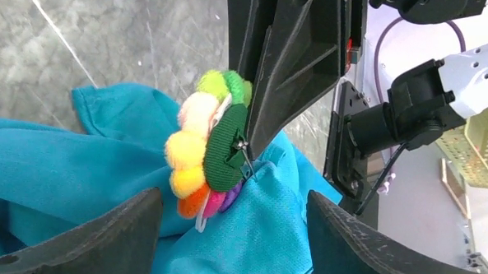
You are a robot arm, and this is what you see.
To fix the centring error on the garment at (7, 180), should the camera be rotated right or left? Left
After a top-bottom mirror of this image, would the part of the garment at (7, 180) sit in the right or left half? Left
